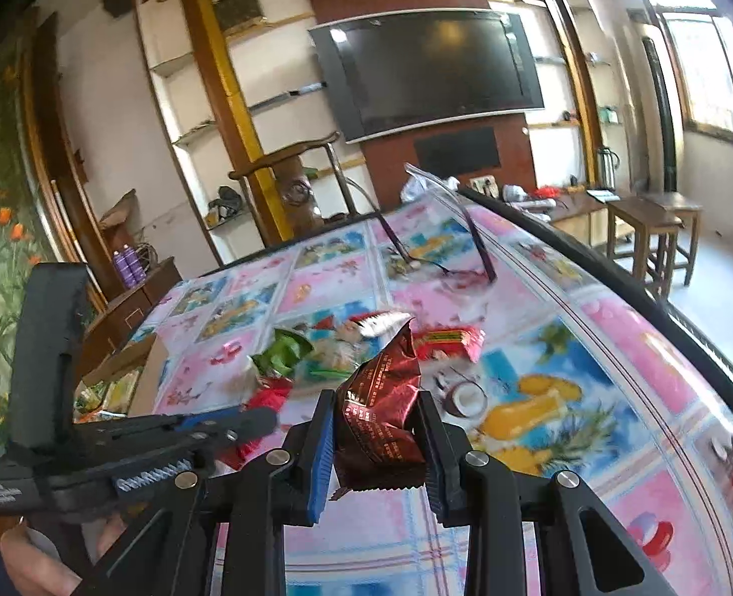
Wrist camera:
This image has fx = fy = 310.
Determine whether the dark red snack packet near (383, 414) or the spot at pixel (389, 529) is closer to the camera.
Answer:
The dark red snack packet near (383, 414) is the nearer one.
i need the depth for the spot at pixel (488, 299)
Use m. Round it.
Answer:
The camera is 0.28 m from the spot at pixel (488, 299).
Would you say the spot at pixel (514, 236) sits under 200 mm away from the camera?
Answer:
no
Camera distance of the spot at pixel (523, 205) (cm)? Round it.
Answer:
I'd estimate 153 cm.
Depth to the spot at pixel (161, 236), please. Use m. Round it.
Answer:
Estimated at 1.55 m.
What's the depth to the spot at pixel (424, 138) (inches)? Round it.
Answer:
Roughly 60 in from the viewpoint.
